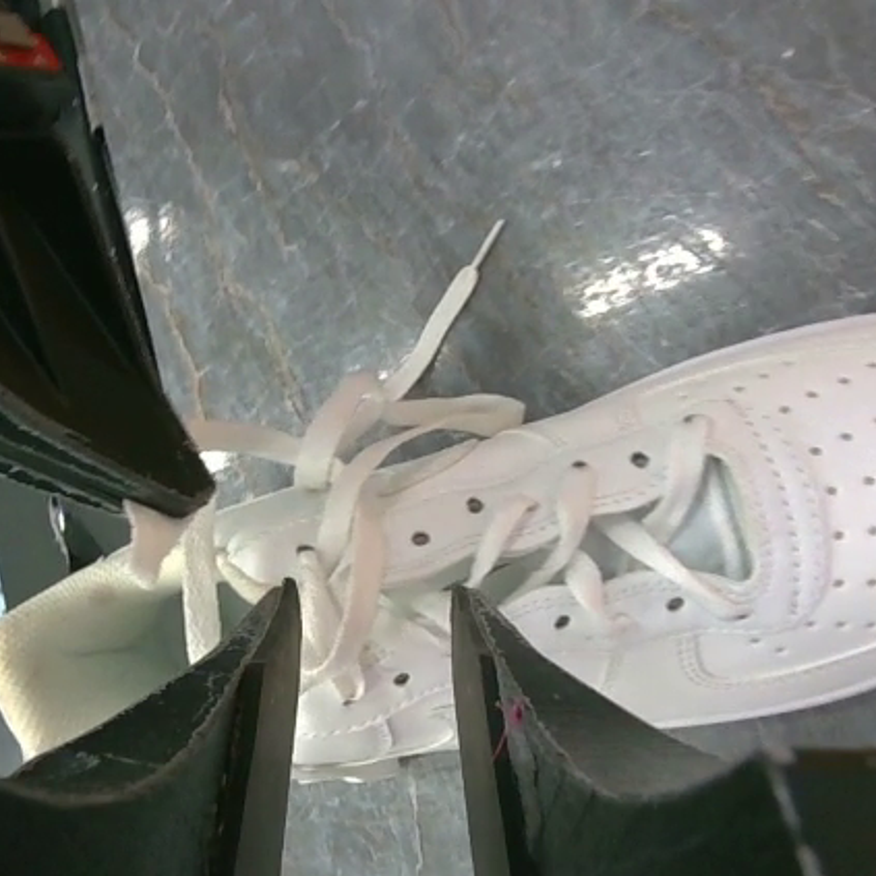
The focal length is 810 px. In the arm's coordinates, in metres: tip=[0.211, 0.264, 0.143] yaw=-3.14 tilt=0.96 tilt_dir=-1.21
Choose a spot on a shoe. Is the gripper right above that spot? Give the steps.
Shoe: at (792, 518)
Where the gripper would land: (443, 594)
Error right in the picture: about 0.070 m
Error up in the picture: about 0.016 m
Picture right, in the arm's axes = (cos(yaw), sin(yaw)) = (cos(-3.14), sin(-3.14)) = (-1.000, -0.002)
Picture up, in the arm's axes = (-sin(yaw), cos(yaw)) = (0.002, -1.000)
Move = error right * picture right + error up * picture up = 0.070 * (-1.000, -0.002) + 0.016 * (0.002, -1.000) = (-0.070, -0.016) m
New position = tip + move = (0.211, 0.264) + (-0.070, -0.016) = (0.141, 0.248) m
Distance to move = sqrt((-0.070)^2 + (-0.016)^2) = 0.072 m
Lined up (within 0.02 m)? 0.072 >= 0.02, so no
